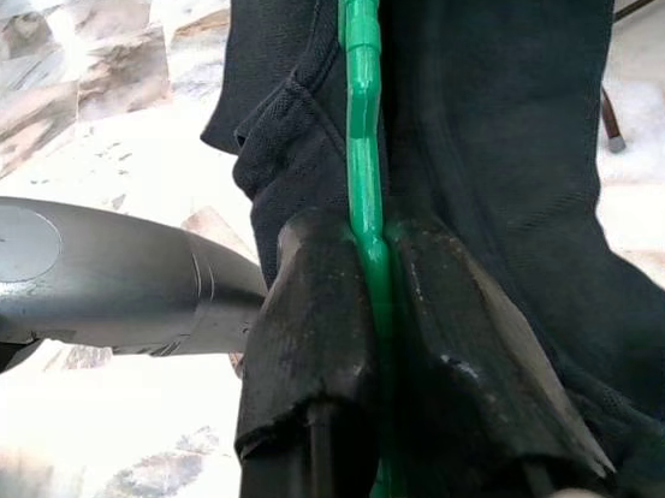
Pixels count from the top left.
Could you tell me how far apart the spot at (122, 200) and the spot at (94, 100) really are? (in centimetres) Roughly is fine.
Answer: 33 centimeters.
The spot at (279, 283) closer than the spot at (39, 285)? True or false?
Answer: True.
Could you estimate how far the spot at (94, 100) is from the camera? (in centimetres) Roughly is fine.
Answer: 117 centimeters.
